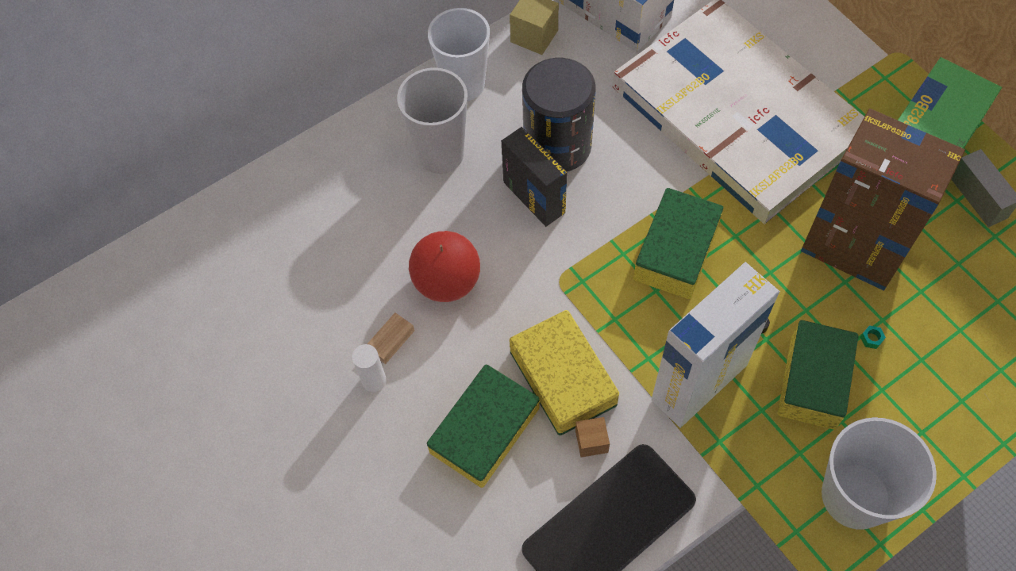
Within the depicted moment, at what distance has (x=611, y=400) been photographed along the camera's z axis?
1.033 m

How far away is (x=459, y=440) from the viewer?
1.018 metres

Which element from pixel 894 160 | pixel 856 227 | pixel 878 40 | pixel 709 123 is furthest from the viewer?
pixel 878 40

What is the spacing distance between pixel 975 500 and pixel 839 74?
3.345 ft

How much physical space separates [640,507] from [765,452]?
0.436ft

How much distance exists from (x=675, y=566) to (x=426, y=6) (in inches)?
42.04

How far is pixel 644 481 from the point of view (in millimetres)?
1016

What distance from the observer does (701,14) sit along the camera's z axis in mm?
1234

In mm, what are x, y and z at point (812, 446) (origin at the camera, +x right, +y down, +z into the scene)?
(287, 152, 1034)

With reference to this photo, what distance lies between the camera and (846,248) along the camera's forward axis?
42.46 inches

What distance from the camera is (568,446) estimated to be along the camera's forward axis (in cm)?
104.2

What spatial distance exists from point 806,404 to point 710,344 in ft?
0.537

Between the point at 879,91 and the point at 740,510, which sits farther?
the point at 879,91

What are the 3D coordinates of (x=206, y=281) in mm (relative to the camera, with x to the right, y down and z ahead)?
(-311, -4, 1132)

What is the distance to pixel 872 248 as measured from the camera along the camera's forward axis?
1055mm

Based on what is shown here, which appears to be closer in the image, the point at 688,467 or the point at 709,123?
the point at 688,467

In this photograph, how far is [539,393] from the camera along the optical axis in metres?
1.038
